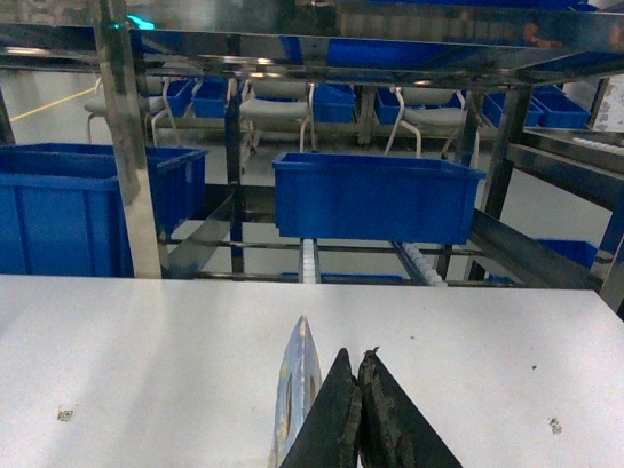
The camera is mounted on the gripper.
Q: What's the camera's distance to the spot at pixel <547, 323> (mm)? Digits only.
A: 579
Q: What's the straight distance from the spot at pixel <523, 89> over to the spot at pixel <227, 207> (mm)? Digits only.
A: 808
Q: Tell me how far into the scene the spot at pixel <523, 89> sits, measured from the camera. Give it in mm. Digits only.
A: 1147
